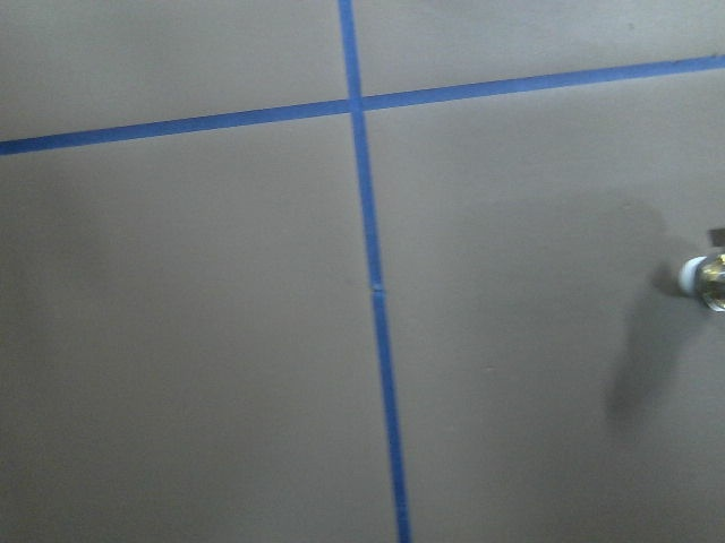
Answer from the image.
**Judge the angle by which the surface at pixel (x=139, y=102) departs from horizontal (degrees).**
0 deg

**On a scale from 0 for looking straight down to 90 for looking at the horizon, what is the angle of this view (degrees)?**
2 deg

